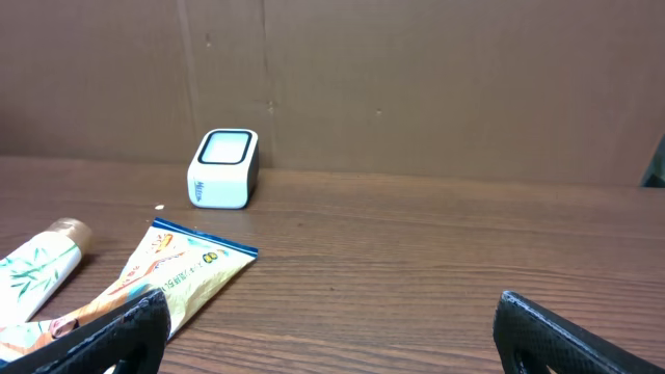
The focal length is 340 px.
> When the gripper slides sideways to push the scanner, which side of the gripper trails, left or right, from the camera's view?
right
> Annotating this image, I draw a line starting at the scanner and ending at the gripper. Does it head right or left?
right
